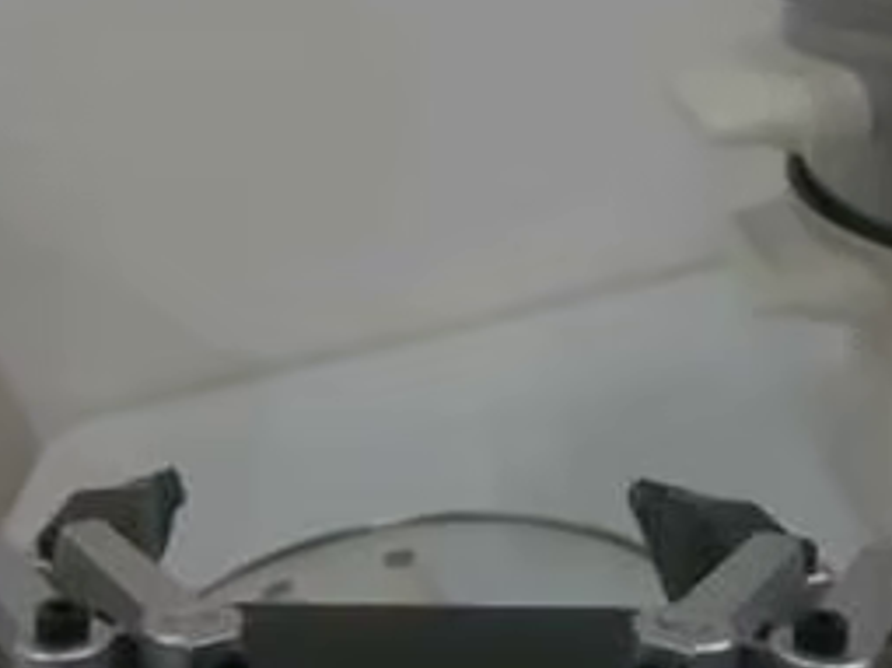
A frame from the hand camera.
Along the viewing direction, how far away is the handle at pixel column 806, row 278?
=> Roughly 367 mm.
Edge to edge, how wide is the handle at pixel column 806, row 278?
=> Roughly 29 mm.
